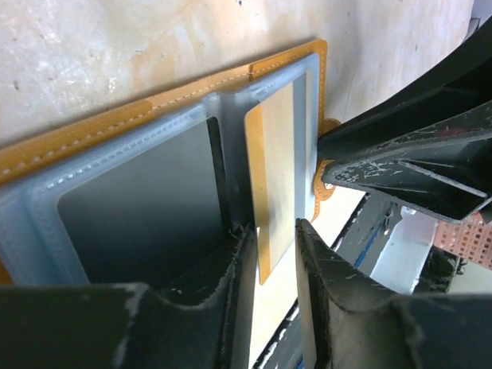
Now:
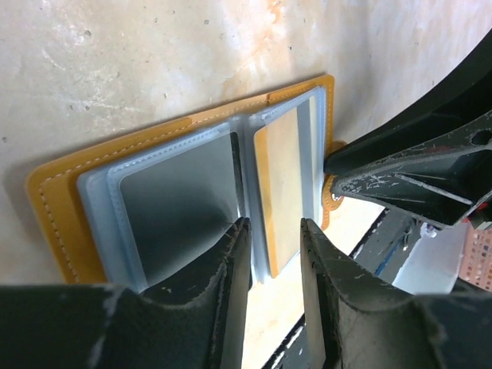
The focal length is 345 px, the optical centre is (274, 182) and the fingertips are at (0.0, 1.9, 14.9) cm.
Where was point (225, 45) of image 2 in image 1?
out of view
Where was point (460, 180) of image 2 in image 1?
[472, 168]
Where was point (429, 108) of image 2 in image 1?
[441, 81]
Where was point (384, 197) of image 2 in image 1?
[383, 187]
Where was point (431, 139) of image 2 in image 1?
[444, 120]
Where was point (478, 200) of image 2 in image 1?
out of view
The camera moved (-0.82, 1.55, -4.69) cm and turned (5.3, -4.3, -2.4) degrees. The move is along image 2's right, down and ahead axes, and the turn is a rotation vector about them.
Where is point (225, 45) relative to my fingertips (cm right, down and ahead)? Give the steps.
Match in image 1: out of view, so can't triangulate
Estimated depth ≈ 13.7 cm
Right of the camera = (x - centre x) × depth / focal length = (225 - 274) × 13.7 / 345 = -1.9 cm
Down from the camera = (y - centre y) × depth / focal length = (45 - 182) × 13.7 / 345 = -5.4 cm
Offset = (right, down, depth) - fingertips = (-1.9, -5.4, 13.7) - (0.0, 1.9, 14.9) = (-1.9, -7.3, -1.2) cm
Would the fingertips close on that exact spot? no
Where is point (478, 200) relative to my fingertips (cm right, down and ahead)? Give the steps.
Match in image 1: out of view, so can't triangulate
Estimated depth ≈ 19.0 cm
Right of the camera = (x - centre x) × depth / focal length = (478 - 274) × 19.0 / 345 = 11.2 cm
Down from the camera = (y - centre y) × depth / focal length = (200 - 182) × 19.0 / 345 = 1.0 cm
Offset = (right, down, depth) - fingertips = (11.2, 1.0, 19.0) - (0.0, 1.9, 14.9) = (11.2, -0.9, 4.1) cm
Would the fingertips close on that exact spot? no
